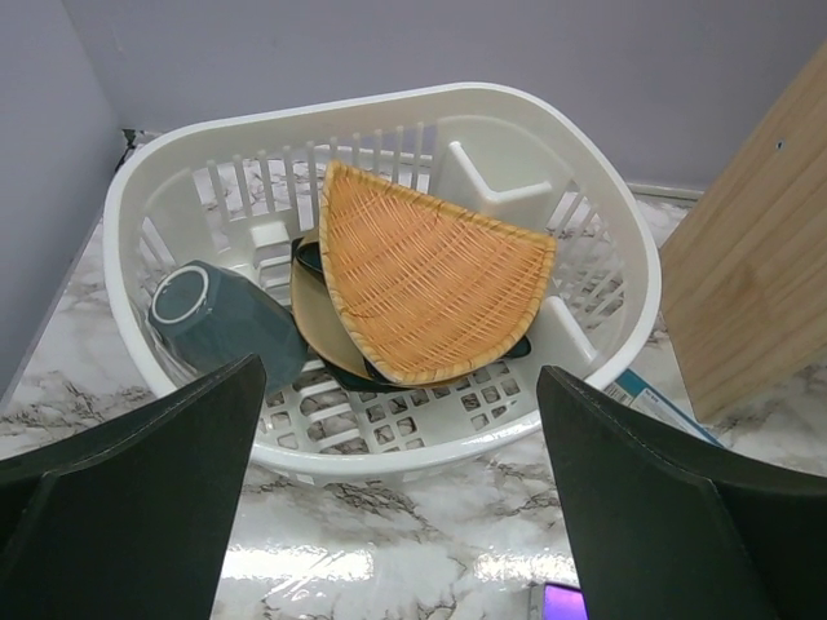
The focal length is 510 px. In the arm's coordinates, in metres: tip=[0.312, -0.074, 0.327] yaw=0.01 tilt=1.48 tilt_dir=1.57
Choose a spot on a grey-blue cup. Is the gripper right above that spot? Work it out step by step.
Grey-blue cup: pixel (213, 319)
Where the gripper would land: (359, 558)
Error right in the picture ≈ -0.113 m
Error up in the picture ≈ 0.126 m
Picture right, in the arm's axes = (cos(yaw), sin(yaw)) = (cos(0.01), sin(0.01)) = (1.000, 0.010)
Picture up, in the arm's axes = (-sin(yaw), cos(yaw)) = (-0.010, 1.000)
Move = error right × picture right + error up × picture up = -0.113 × (1.000, 0.010) + 0.126 × (-0.010, 1.000) = (-0.114, 0.125) m
New position = tip + move = (0.312, -0.074) + (-0.114, 0.125) = (0.198, 0.051) m
Distance to move = √((-0.114)² + 0.125²) = 0.169 m
Lined up (within 0.02 m)? 0.169 ≥ 0.02, so no
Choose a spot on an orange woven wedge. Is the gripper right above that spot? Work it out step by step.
Orange woven wedge: pixel (437, 284)
Where the gripper would land: (359, 558)
Error right in the picture ≈ 0.055 m
Error up in the picture ≈ 0.221 m
Picture right, in the arm's axes = (cos(yaw), sin(yaw)) = (cos(0.01), sin(0.01)) = (1.000, 0.010)
Picture up, in the arm's axes = (-sin(yaw), cos(yaw)) = (-0.010, 1.000)
Move = error right × picture right + error up × picture up = 0.055 × (1.000, 0.010) + 0.221 × (-0.010, 1.000) = (0.053, 0.222) m
New position = tip + move = (0.312, -0.074) + (0.053, 0.222) = (0.365, 0.148) m
Distance to move = √(0.053² + 0.222²) = 0.228 m
Lined up (within 0.02 m)? 0.228 ≥ 0.02, so no
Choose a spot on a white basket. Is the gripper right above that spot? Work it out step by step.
White basket: pixel (220, 193)
Where the gripper would land: (359, 558)
Error right in the picture ≈ -0.146 m
Error up in the picture ≈ 0.279 m
Picture right, in the arm's axes = (cos(yaw), sin(yaw)) = (cos(0.01), sin(0.01)) = (1.000, 0.010)
Picture up, in the arm's axes = (-sin(yaw), cos(yaw)) = (-0.010, 1.000)
Move = error right × picture right + error up × picture up = -0.146 × (1.000, 0.010) + 0.279 × (-0.010, 1.000) = (-0.149, 0.278) m
New position = tip + move = (0.312, -0.074) + (-0.149, 0.278) = (0.163, 0.204) m
Distance to move = √((-0.149)² + 0.278²) = 0.315 m
Lined up (within 0.02 m)? 0.315 ≥ 0.02, so no
